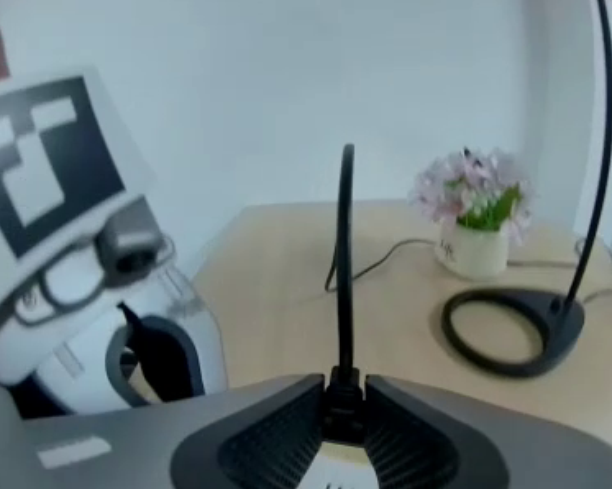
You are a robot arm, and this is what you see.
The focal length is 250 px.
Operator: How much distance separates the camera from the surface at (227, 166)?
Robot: Approx. 33.2 inches.
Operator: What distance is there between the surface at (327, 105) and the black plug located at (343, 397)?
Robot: Approx. 33.9 inches.
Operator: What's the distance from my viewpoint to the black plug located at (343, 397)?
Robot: Approx. 3.8 inches.
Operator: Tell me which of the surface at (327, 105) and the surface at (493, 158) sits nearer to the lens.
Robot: The surface at (493, 158).
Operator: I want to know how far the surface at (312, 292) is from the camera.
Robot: Approx. 13.6 inches.
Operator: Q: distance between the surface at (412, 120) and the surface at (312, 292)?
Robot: Approx. 30.3 inches.
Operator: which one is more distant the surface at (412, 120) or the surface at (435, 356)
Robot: The surface at (412, 120).
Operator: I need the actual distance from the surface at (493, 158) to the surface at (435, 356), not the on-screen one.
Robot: Approx. 10.7 inches.
